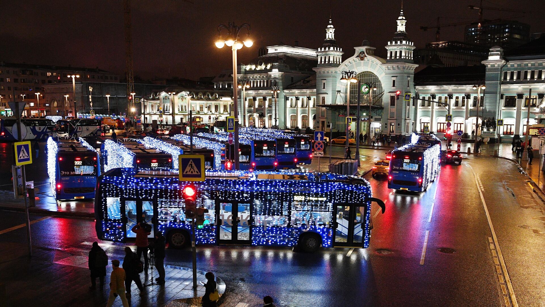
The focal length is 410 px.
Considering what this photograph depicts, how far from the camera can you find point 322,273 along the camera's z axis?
12.1 meters

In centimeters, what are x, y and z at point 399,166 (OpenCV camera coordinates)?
(745, 74, 2439)

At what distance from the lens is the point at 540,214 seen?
64.9 ft

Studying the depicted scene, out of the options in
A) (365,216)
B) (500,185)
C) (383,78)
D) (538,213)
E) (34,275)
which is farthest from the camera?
(383,78)

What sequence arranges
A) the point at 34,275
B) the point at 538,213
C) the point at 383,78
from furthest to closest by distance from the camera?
the point at 383,78
the point at 538,213
the point at 34,275

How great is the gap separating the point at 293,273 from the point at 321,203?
2689 millimetres

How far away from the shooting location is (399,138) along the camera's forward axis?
63.8 m

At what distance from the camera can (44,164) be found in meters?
34.8

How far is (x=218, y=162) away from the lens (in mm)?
29531

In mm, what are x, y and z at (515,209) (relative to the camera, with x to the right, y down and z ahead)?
(12163, 2776, 20750)

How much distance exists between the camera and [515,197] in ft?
77.9

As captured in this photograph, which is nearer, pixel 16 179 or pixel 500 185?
pixel 16 179

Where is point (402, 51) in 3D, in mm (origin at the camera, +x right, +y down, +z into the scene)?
(21984, -17237, 70062)

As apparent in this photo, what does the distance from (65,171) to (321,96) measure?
208 ft

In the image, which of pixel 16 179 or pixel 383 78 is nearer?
pixel 16 179

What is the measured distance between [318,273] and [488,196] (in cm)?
1601

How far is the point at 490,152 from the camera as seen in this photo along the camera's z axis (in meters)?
50.9

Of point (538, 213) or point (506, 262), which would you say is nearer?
point (506, 262)

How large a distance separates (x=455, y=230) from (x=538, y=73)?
5884 centimetres

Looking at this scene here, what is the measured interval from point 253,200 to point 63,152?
11.8 m

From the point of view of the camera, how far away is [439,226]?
17.4 metres

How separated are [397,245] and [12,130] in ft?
66.0

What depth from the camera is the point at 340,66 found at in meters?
76.7
